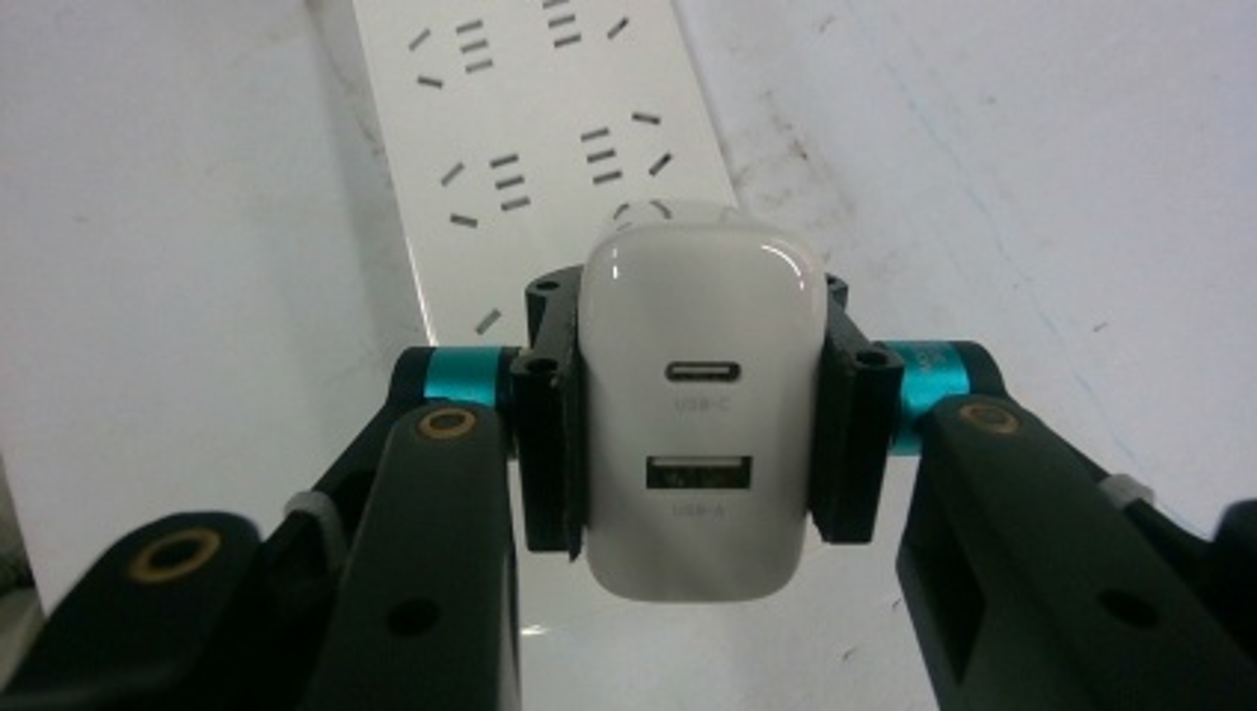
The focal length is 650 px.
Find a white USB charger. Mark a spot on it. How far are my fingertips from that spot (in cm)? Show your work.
Where the fingertips would meet: at (678, 392), depth ~ 11.2 cm
White USB charger: at (698, 401), depth ~ 9.2 cm
Forward = object depth - fingertip depth = 9.2 - 11.2 = -2.0 cm
Right of the fingertips ~ 0.1 cm
Down from the fingertips ~ 0.0 cm
Straight-line distance = sqrt(forward**2 + right**2 + down**2) = sqrt((-2.0)**2 + 0.1**2 + 0.0**2) = 2.0 cm
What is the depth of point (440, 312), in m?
0.166
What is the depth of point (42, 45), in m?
0.220
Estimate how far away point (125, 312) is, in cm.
20.2
